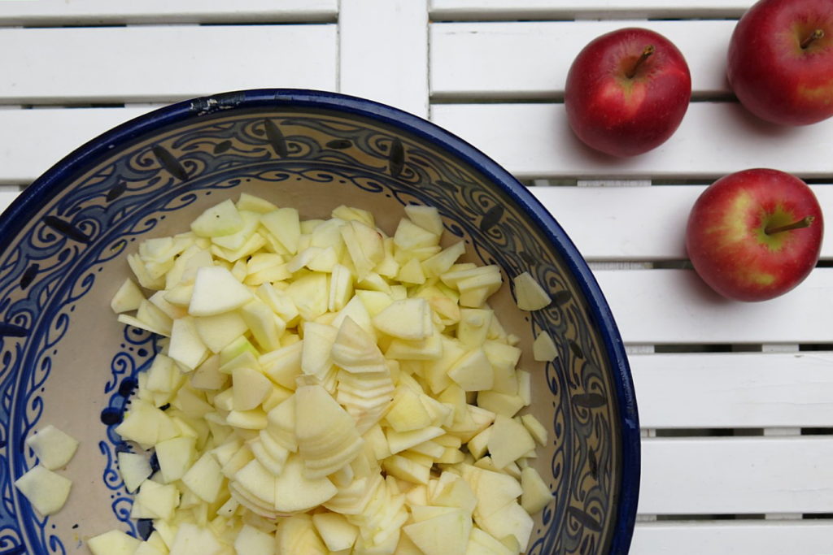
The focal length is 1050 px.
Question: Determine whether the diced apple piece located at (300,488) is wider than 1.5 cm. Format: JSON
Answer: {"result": true}

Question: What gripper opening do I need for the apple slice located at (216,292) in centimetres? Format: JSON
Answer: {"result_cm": 2.8}

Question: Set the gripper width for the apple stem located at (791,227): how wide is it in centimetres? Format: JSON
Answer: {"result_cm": 0.3}

